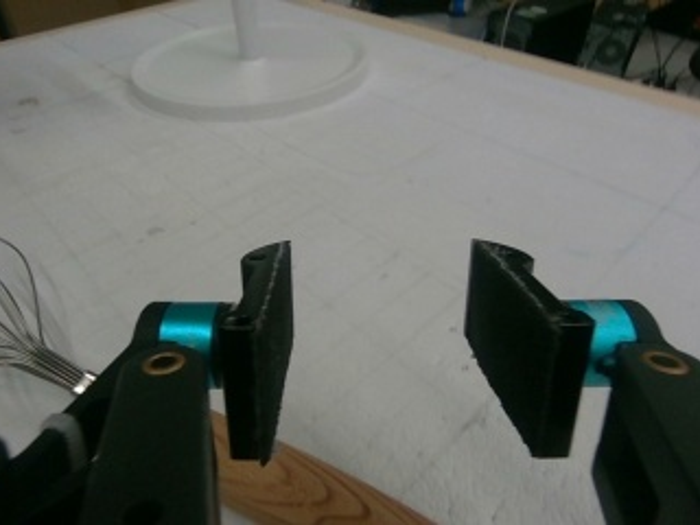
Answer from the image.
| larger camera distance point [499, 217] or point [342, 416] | point [499, 217] |
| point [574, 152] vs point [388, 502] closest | point [388, 502] |
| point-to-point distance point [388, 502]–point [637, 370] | 3.7 inches |
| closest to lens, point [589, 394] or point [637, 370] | point [637, 370] |
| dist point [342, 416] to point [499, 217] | 5.7 inches |
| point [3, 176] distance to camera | 11.8 inches |
